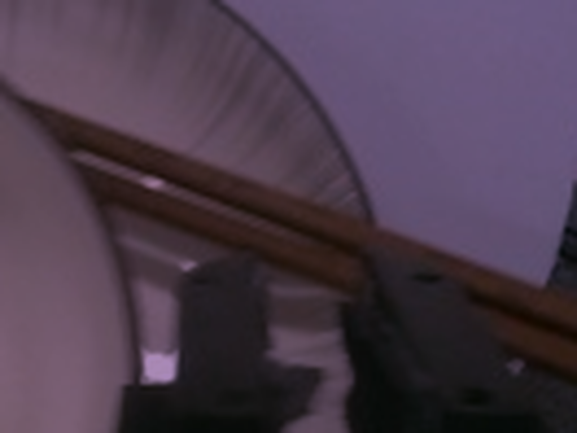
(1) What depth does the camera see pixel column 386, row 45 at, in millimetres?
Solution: 230 mm.
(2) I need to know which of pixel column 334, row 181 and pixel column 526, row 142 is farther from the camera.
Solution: Pixel column 526, row 142.
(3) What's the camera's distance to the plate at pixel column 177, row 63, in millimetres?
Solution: 205 mm.
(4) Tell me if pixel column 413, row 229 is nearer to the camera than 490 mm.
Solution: Yep.
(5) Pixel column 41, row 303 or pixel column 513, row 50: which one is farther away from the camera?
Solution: Pixel column 513, row 50.
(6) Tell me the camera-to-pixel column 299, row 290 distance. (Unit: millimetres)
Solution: 184 mm.
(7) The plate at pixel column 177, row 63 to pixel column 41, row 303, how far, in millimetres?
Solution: 64 mm.
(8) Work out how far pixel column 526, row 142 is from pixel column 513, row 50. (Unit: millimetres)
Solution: 23 mm.
